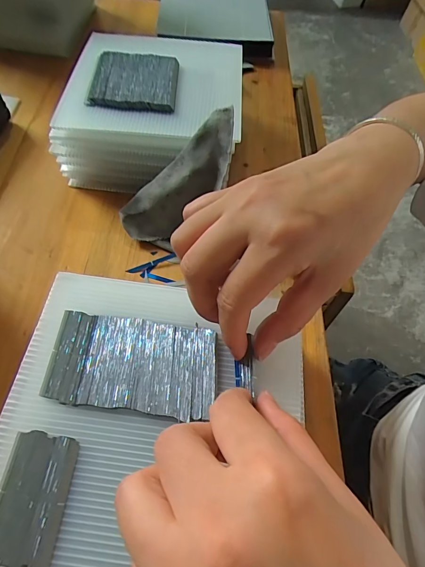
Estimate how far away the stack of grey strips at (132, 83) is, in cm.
33.1
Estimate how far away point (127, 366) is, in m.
0.200
